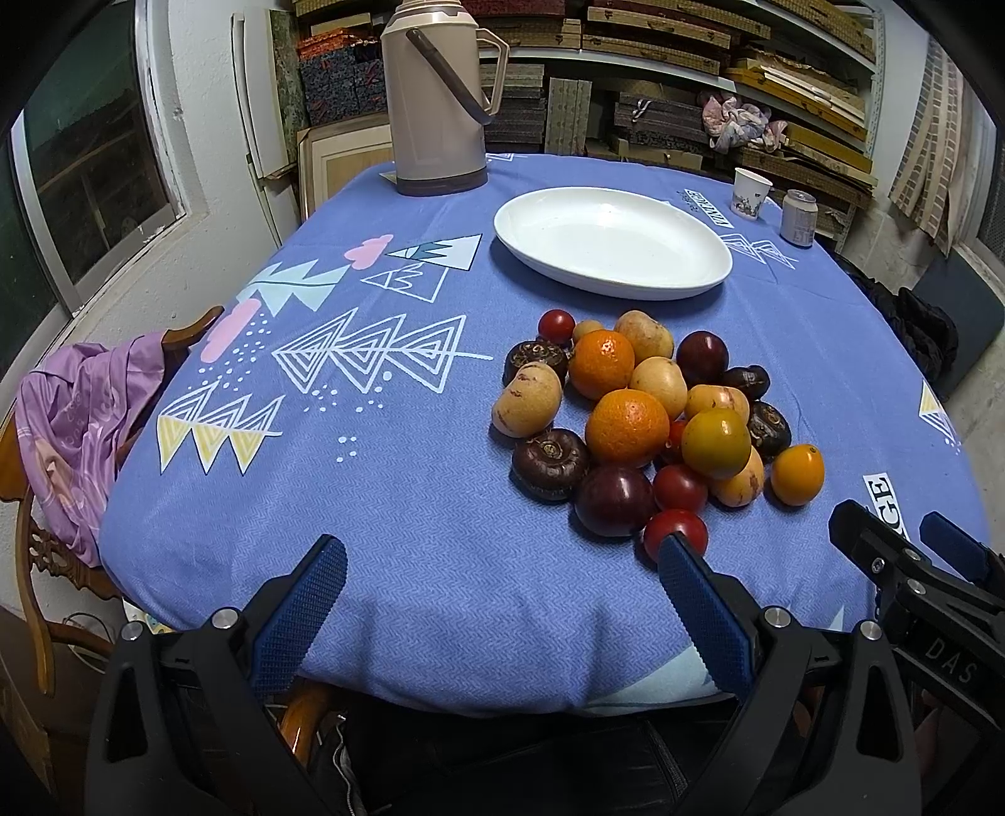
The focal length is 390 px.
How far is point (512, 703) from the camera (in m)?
0.15
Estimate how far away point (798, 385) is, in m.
0.26
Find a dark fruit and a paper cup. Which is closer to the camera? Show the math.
Dark fruit: pixel (553, 460), depth ≈ 20.5 cm
Paper cup: pixel (752, 188), depth ≈ 46.5 cm
Depths: 20.5 < 46.5
Closer to the camera: dark fruit
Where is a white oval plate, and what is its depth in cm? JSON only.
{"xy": [595, 239], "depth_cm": 39.5}
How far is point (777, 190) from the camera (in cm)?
104.5
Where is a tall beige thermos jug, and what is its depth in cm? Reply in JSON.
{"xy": [438, 106], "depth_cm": 41.4}
